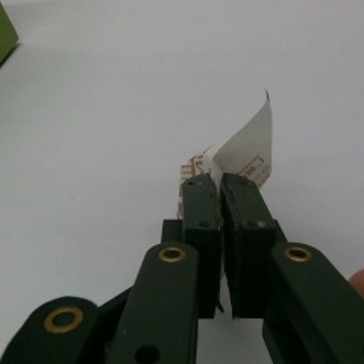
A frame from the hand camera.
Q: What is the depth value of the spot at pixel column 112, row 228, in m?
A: around 0.145m
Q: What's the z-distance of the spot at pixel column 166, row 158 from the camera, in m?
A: around 0.168m
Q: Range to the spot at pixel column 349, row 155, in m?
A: around 0.152m
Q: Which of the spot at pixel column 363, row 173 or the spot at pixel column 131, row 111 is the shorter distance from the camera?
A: the spot at pixel column 363, row 173
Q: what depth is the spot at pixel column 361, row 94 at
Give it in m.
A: around 0.179m
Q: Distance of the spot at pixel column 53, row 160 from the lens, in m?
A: around 0.179m
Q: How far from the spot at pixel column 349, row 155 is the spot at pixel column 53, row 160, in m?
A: around 0.150m
